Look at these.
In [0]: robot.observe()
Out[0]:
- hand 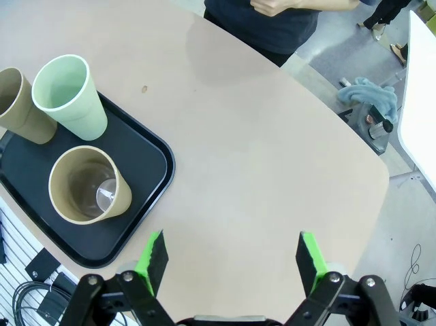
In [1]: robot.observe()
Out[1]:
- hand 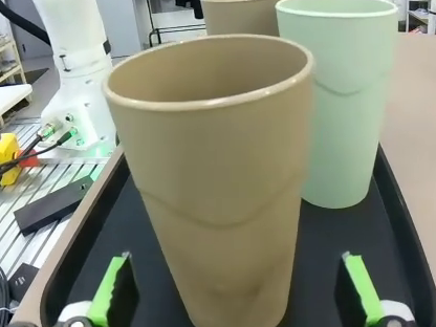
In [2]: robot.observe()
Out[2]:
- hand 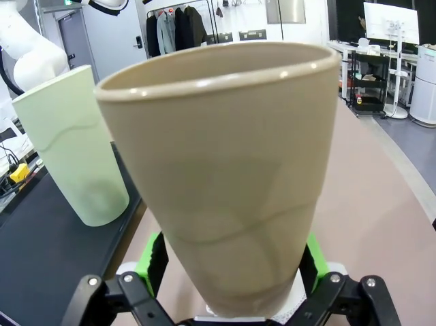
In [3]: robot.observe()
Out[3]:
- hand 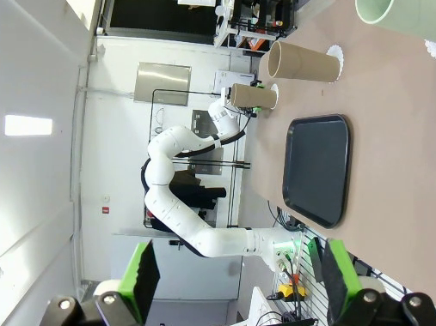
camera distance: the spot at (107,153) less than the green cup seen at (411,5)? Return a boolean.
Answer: false
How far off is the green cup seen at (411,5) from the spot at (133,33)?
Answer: It comes to 489.4 centimeters.
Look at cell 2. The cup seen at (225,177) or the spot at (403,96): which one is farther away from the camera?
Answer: The spot at (403,96) is the more distant one.
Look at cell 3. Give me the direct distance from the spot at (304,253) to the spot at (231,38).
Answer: roughly 363.8 centimeters
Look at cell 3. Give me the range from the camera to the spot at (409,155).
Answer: The camera is 44.5 centimeters from the spot at (409,155).
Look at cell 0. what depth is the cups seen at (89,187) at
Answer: The camera is 36.3 centimeters from the cups seen at (89,187).
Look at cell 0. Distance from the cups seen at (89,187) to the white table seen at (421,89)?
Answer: 114.7 centimeters
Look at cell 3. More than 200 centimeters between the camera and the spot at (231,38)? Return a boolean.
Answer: true
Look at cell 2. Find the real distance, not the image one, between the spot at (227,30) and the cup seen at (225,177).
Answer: Close to 406.5 centimeters.
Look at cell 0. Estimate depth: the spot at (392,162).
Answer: It's about 163.9 centimeters away.
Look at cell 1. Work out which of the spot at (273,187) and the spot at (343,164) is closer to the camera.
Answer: I'd say the spot at (273,187).
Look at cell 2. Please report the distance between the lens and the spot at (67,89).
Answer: Around 16.4 centimeters.
